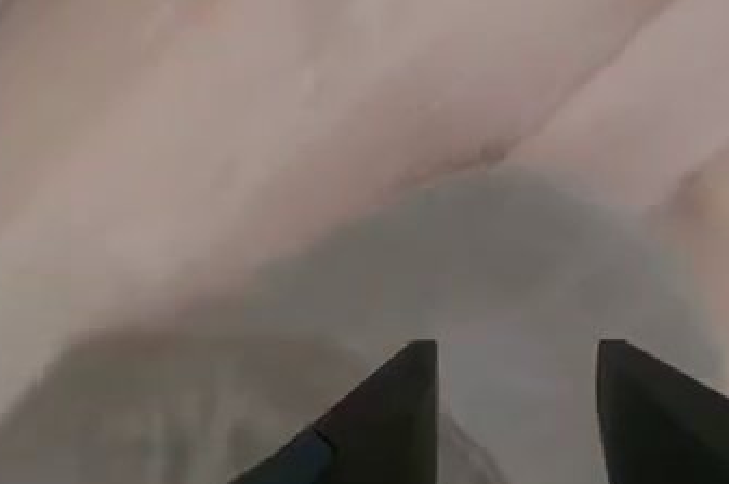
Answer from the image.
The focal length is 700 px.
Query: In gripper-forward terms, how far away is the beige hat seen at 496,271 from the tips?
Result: 5.0 inches
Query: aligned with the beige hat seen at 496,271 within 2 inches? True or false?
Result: true
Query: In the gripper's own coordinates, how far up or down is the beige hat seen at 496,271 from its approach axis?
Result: down 1.3 inches
